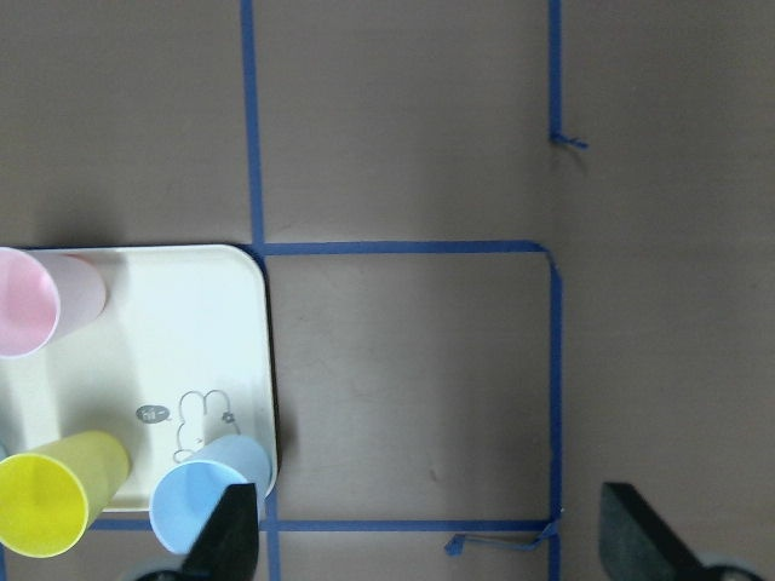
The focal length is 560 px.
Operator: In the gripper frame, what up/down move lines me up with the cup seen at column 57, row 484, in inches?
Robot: down by 4.3
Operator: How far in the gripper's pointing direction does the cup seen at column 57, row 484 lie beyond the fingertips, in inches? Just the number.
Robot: 9.5
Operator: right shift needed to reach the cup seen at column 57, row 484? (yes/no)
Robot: No
